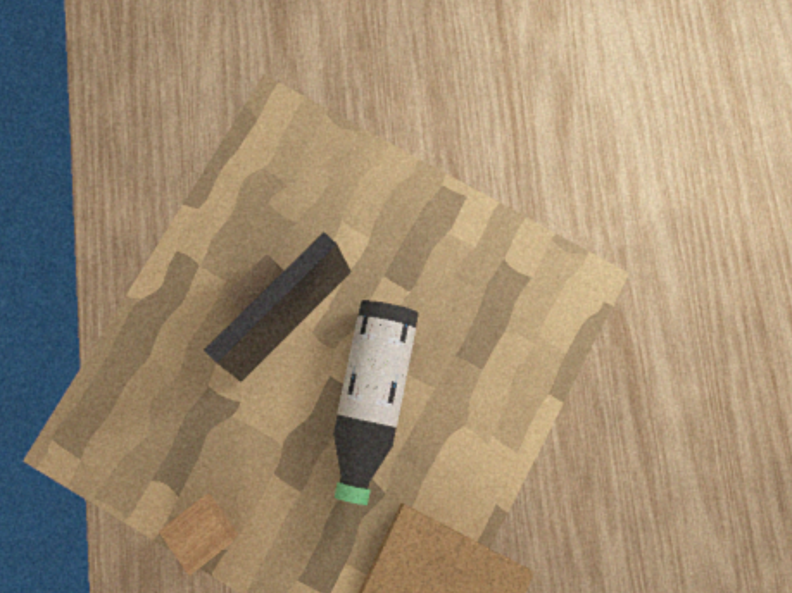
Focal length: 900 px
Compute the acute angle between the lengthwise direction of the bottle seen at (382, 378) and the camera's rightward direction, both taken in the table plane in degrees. 79 deg
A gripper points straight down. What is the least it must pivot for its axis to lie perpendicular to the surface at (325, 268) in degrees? 73 deg
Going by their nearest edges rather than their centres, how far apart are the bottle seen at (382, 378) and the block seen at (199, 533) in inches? 3.6 in
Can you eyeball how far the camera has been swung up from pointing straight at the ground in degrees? 8 deg
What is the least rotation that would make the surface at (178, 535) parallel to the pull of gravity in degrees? 90 deg
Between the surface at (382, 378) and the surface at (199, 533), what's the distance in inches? 8.0 in
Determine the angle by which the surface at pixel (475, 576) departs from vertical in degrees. 90 deg
